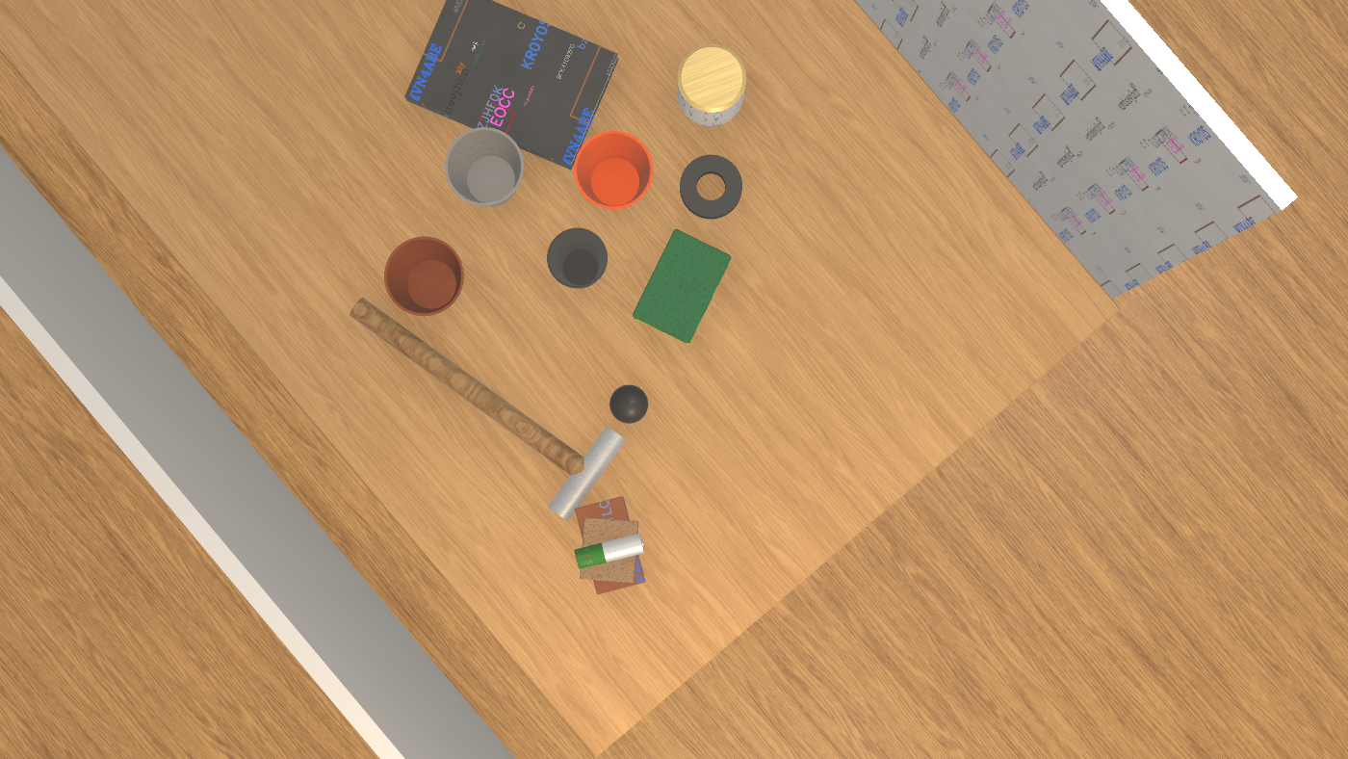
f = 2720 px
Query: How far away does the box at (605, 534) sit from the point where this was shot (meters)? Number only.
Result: 2.84
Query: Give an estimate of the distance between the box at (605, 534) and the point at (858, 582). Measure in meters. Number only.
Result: 1.02
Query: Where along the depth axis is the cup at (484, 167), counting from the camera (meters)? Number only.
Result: 3.02
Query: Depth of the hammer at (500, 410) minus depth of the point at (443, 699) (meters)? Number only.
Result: -0.57
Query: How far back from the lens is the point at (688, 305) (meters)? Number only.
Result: 2.99
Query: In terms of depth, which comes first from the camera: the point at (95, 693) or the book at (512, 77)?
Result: book at (512, 77)
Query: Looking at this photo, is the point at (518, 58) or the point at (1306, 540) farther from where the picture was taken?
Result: point at (1306, 540)
